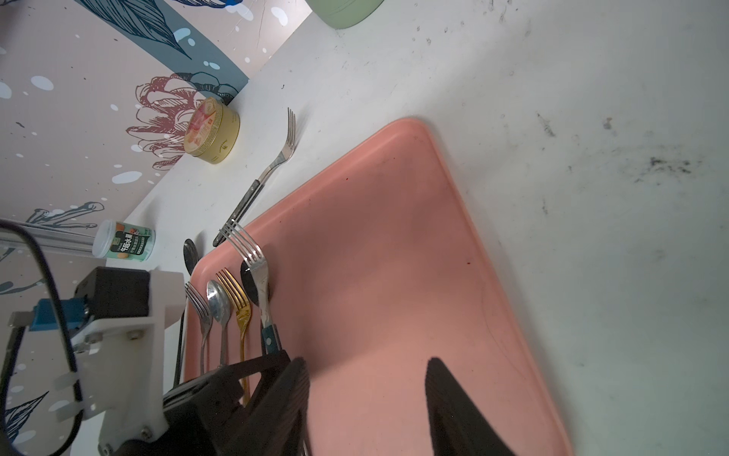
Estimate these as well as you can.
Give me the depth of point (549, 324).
15.5 cm
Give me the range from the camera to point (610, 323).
14.2 cm
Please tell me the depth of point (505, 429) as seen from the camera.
15.3 cm
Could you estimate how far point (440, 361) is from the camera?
9.1 cm
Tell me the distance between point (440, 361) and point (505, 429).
10.9 cm
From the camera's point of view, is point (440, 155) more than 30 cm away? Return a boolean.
False
